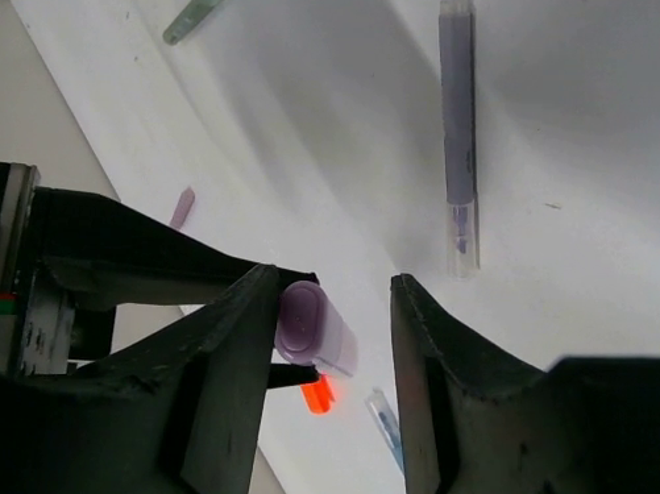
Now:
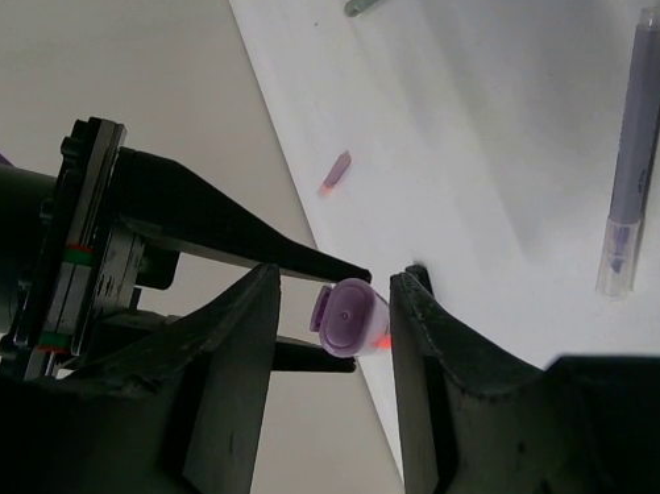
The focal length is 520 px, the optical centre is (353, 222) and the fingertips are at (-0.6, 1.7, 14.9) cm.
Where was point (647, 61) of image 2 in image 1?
[454, 46]
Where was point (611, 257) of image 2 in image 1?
[456, 239]
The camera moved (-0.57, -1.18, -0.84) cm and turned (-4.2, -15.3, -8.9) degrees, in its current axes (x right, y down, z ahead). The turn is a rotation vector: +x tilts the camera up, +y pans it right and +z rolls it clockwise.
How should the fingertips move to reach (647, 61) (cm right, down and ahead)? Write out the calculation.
Same point in image 1: (454, 46)
Lens distortion: small
Corrected for the turn = (454, 46) rotated by (4.2, 15.3, 8.9) degrees = (649, 13)
Parallax in y = 13 - 61 = -48 px
Pixels from centre = 13 - 222 = -209 px
Depth = (focal length · move down - pixels from centre · move ahead) / parallax = (520 · (-1.18) - (-209) · (-0.84)) / (-48) = (-613.6 - 175.56) / (-48) = -789.16 / (-48) = 16.4 cm
Right of the camera ≈ 9.4 cm
Down from the camera ≈ -5.2 cm
Offset = (right, down, depth) - fingertips = (9.4, -5.2, 16.4) - (-0.6, 1.7, 14.9) = (10.0, -6.9, 1.5) cm
Between the fingers? no
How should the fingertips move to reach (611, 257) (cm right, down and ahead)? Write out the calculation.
Same point in image 1: (456, 239)
Lens distortion: small
Corrected for the turn = (456, 239) rotated by (4.2, 15.3, 8.9) degrees = (610, 229)
Parallax in y = 229 - 257 = -28 px
Pixels from centre = 229 - 222 = 7 px
Depth = (focal length · move down - pixels from centre · move ahead) / parallax = (520 · (-1.18) - 7 · (-0.84)) / (-28) = (-613.6 - (-5.88)) / (-28) = -607.72 / (-28) = 21.7 cm
Right of the camera = (x - centre x) · depth / focal length = (611 - 353) · 21.7 / 520 = 10.8 cm
Down from the camera = (y - centre y) · depth / focal length = (257 - 222) · 21.7 / 520 = 1.5 cm
Offset = (right, down, depth) - fingertips = (10.8, 1.5, 21.7) - (-0.6, 1.7, 14.9) = (11.4, -0.2, 6.8) cm
Between the fingers? no
